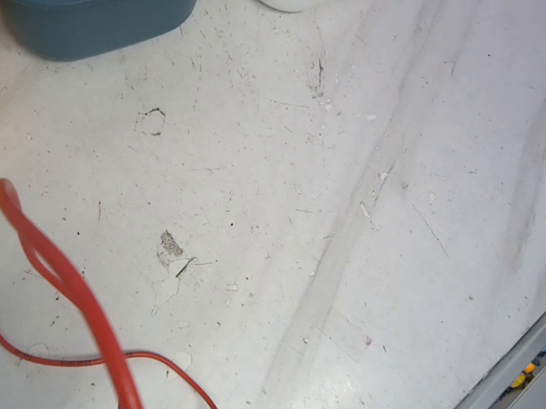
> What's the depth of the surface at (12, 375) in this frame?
19.5 cm
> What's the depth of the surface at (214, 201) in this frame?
27.6 cm
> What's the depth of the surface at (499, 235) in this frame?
35.9 cm
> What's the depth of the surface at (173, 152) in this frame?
27.6 cm
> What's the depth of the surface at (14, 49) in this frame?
25.4 cm
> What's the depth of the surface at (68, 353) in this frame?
21.0 cm
